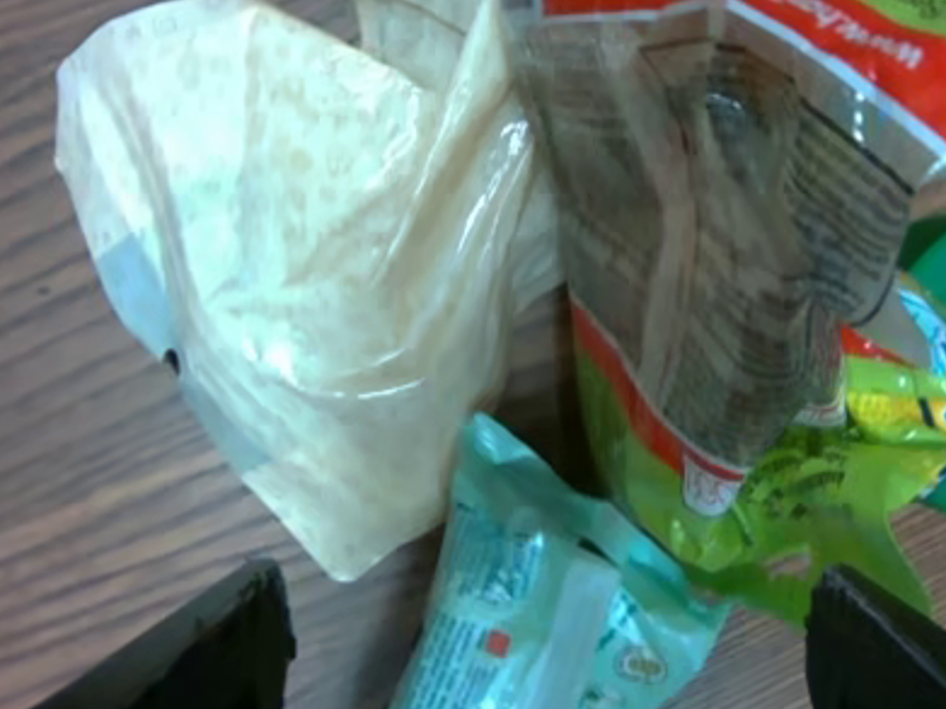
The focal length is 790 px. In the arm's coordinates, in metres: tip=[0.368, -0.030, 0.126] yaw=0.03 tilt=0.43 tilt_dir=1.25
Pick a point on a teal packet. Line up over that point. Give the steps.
Teal packet: pixel (521, 581)
Going straight down, the gripper lands at: (491, 468)
Offset right in the image ≈ 0.005 m
Offset up in the image ≈ -0.022 m
Image right, in the arm's axes = (cos(yaw), sin(yaw)) = (cos(0.03), sin(0.03)) = (1.000, 0.030)
Image up, in the arm's axes = (-sin(yaw), cos(yaw)) = (-0.030, 1.000)
Move = offset right × image right + offset up × image up = 0.005 × (1.000, 0.030) + (-0.022) × (-0.030, 1.000) = (0.006, -0.022) m
Goal = tip + move = (0.368, -0.030) + (0.006, -0.022) = (0.374, -0.052) m
Distance to move = √(0.006² + (-0.022)²) = 0.023 m
Lined up already (within 0.02 m)? 0.023 ≥ 0.02, so no
